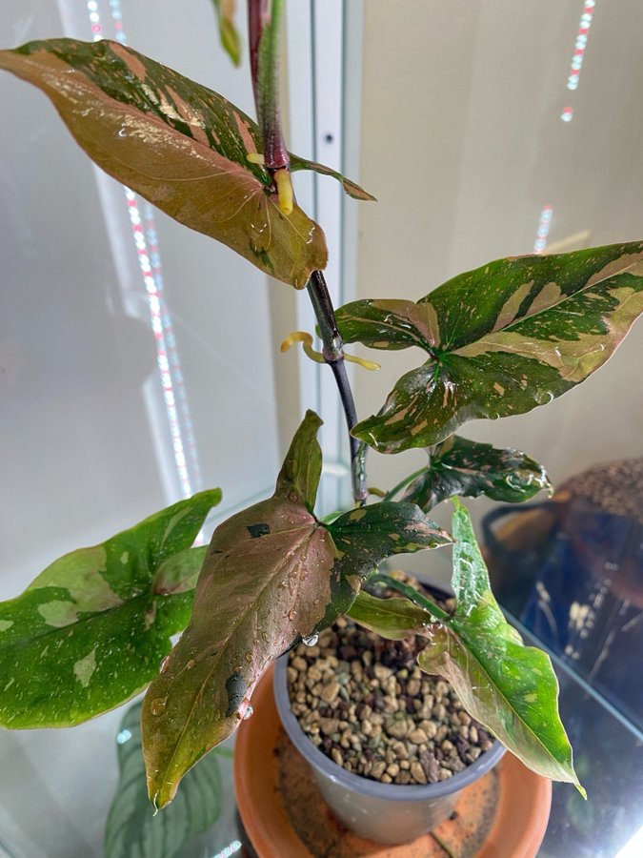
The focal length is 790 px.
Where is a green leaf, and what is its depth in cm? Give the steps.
Location: (263, 605)
Edge pixels: (149, 788), (374, 505)
Size in pixels = √((374 - 149)² + (788 - 505)²) = 362 px
Real size ≈ 12.3 cm
Depth = focal length × real size / size in pixels = 790 × 12.3 / 362 = 26.8 cm
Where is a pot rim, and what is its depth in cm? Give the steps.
Location: (366, 782)
Edge pixels: (282, 723), (459, 789)
Size in pixels = √((459 - 282)² + (789 - 723)²) = 189 px
Real size ≈ 8.6 cm
Depth = focal length × real size / size in pixels = 790 × 8.6 / 189 = 35.9 cm
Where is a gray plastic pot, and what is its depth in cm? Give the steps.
Location: (373, 795)
Edge pixels: (282, 723), (446, 818)
Size in pixels = √((446 - 282)² + (818 - 723)²) = 190 px
Real size ≈ 8.9 cm
Depth = focal length × real size / size in pixels = 790 × 8.9 / 190 = 37.0 cm
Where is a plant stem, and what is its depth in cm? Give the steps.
Location: (339, 374)
Edge pixels: (316, 271), (362, 505)
Size in pixels = √((362 - 316)² + (505 - 271)²) = 238 px
Real size ≈ 8.5 cm
Depth = focal length × real size / size in pixels = 790 × 8.5 / 238 = 28.2 cm
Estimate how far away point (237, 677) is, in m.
0.253
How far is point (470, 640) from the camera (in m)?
0.321
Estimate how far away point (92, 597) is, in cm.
33.8
